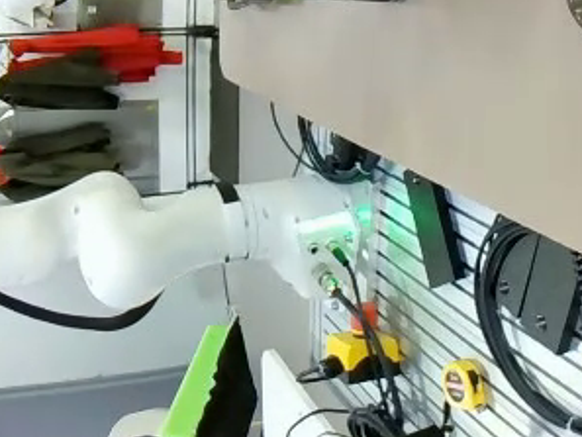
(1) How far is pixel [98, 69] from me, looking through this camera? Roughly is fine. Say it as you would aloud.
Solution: Thirteen feet
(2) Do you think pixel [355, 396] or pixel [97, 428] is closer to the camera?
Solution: Pixel [355, 396]
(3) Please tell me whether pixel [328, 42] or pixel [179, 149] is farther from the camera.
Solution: Pixel [179, 149]
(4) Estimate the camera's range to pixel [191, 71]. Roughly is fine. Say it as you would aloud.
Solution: Fourteen feet
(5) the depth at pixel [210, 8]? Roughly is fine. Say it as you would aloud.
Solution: Thirteen feet
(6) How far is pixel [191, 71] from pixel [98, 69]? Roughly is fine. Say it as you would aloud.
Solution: Two feet
